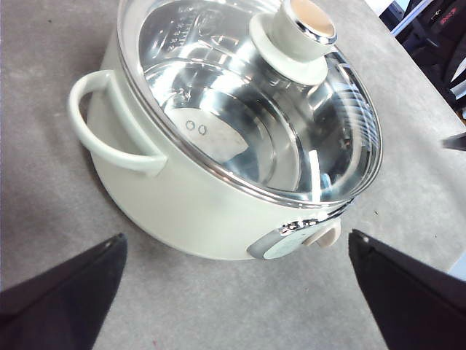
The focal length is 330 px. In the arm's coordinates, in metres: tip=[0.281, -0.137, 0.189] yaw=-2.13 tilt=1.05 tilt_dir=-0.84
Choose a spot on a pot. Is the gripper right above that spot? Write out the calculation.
Pot: at (231, 141)
Spot straight below the gripper: (139, 330)
Gap right in the image ≈ 0.066 m
Gap up in the image ≈ 0.206 m
Image right, in the arm's axes = (cos(yaw), sin(yaw)) = (cos(-2.13), sin(-2.13)) = (-0.531, -0.848)
Image up, in the arm's axes = (-sin(yaw), cos(yaw)) = (0.848, -0.531)
Move = gap right * image right + gap up * image up = 0.066 * (-0.531, -0.848) + 0.206 * (0.848, -0.531) = (0.140, -0.165) m
Goal = tip + move = (0.281, -0.137) + (0.140, -0.165) = (0.421, -0.302) m
Distance to move = sqrt(0.140^2 + (-0.165)^2) = 0.216 m
Lined up (within 0.02 m)? 0.216 >= 0.02, so no
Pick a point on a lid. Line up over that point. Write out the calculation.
Lid: at (292, 142)
Spot straight below the gripper: (139, 330)
Gap right in the image ≈ 0.121 m
Gap up in the image ≈ 0.190 m
Image right, in the arm's axes = (cos(yaw), sin(yaw)) = (cos(-2.13), sin(-2.13)) = (-0.531, -0.848)
Image up, in the arm's axes = (-sin(yaw), cos(yaw)) = (0.848, -0.531)
Move = gap right * image right + gap up * image up = 0.121 * (-0.531, -0.848) + 0.190 * (0.848, -0.531) = (0.097, -0.203) m
Goal = tip + move = (0.281, -0.137) + (0.097, -0.203) = (0.378, -0.340) m
Distance to move = sqrt(0.097^2 + (-0.203)^2) = 0.225 m
Lined up to begin with (within 0.02 m)? 0.225 >= 0.02, so no
